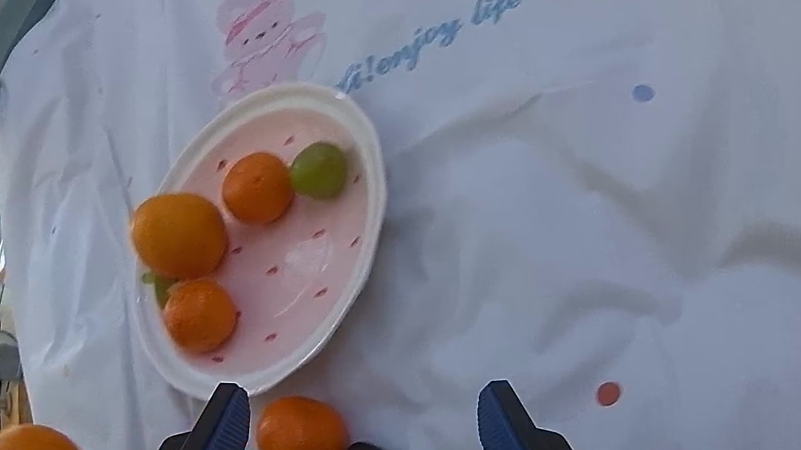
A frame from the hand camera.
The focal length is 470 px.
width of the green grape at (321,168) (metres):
0.031
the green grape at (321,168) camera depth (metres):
0.246
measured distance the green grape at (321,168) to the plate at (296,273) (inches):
2.4
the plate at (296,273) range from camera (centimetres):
26.3
